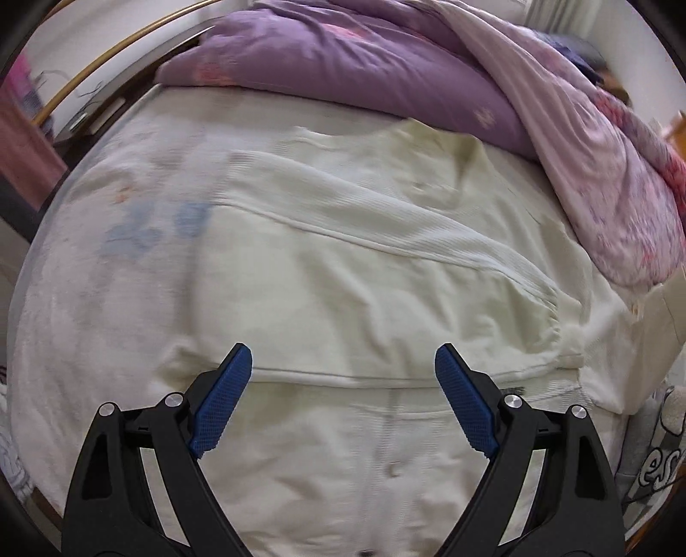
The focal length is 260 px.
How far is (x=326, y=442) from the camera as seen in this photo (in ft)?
0.642

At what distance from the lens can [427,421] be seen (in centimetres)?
20.8

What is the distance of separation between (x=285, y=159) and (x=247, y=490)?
34.9 centimetres

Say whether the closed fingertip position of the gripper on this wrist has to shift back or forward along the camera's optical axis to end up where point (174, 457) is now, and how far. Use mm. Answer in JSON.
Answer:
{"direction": "back", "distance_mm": 85}

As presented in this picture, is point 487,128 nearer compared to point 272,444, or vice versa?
point 272,444

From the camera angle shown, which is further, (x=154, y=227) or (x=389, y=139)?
(x=389, y=139)

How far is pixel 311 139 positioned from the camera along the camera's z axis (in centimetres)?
32.4

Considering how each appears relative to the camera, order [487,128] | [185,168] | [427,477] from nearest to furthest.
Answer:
[427,477] → [185,168] → [487,128]

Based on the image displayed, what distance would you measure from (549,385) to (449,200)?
268 millimetres

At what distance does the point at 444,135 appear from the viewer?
1.123ft

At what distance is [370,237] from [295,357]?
142mm

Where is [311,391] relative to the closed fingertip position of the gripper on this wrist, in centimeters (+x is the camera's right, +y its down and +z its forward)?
(-2.7, 6.8, 8.3)

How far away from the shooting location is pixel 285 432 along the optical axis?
196mm

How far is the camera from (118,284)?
228 millimetres

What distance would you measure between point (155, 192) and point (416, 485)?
0.457m

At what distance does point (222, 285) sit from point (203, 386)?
0.158 m

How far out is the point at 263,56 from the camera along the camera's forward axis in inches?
12.65

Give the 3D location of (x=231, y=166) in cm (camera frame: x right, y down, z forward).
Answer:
(-13.3, -12.9, 27.5)

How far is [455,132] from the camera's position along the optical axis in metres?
0.359

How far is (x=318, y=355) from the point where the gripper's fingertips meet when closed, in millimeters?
102

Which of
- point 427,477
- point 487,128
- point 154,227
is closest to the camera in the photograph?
point 427,477

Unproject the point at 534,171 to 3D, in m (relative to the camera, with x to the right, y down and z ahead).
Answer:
(0.341, -0.184, 0.346)

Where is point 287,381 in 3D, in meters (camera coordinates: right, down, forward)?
(-0.047, 0.090, 0.207)

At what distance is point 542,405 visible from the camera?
0.697ft

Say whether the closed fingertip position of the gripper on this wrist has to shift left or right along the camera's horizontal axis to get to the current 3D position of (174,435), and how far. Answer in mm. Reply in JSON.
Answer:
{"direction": "left", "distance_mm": 48}

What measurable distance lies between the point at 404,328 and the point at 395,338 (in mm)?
13
